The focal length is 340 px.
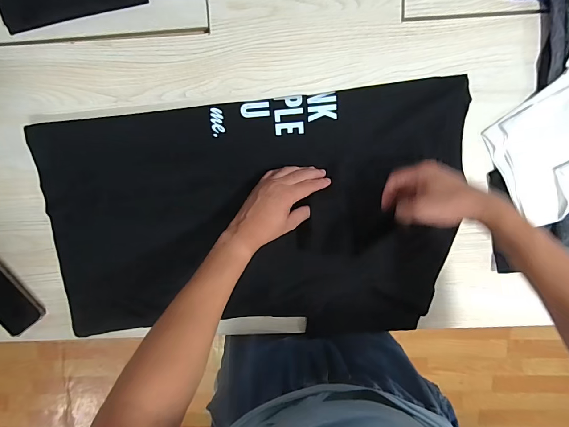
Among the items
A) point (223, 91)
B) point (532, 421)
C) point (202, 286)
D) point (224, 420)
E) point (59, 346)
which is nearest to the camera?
point (202, 286)

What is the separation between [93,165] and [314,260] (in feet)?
1.37

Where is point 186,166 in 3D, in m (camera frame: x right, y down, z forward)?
(-0.169, -0.079, 0.571)

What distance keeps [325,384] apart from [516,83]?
555 millimetres

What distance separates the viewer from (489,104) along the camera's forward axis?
1.886 ft

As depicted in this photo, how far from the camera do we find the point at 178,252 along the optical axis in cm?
59.8

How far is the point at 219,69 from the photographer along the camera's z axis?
0.55 m

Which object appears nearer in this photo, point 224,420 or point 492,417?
point 224,420

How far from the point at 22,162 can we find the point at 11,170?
0.076 ft

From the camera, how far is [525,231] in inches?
15.58

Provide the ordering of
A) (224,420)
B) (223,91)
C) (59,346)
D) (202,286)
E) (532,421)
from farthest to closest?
1. (532,421)
2. (59,346)
3. (223,91)
4. (224,420)
5. (202,286)

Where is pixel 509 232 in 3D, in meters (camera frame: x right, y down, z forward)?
(0.251, 0.021, 0.403)

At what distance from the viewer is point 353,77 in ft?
1.83

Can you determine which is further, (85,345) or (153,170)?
(85,345)

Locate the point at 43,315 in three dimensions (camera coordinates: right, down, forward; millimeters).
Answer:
(-454, 192, 613)

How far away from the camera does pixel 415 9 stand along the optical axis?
55.0cm

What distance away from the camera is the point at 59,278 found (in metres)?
0.60

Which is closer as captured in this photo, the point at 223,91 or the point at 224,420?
the point at 224,420

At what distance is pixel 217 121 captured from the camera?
55.5 cm

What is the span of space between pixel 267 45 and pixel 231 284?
37.8 centimetres

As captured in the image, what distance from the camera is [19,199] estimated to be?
22.01 inches

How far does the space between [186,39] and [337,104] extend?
0.26 meters

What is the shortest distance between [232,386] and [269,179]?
341 millimetres
